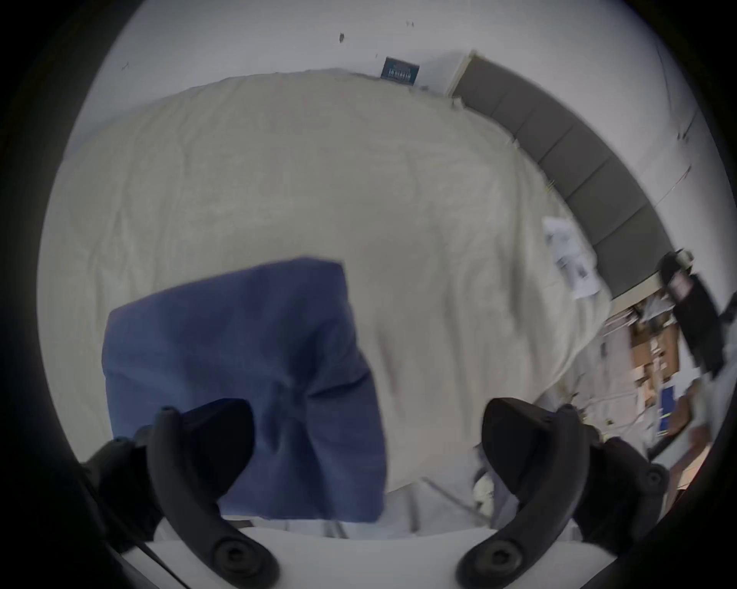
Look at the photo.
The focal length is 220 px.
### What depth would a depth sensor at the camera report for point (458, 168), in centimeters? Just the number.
35.0

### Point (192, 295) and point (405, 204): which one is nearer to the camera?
point (192, 295)

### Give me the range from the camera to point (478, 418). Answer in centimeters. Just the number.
18.9

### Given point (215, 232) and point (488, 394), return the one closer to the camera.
point (215, 232)

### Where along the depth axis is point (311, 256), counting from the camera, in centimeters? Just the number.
19.7

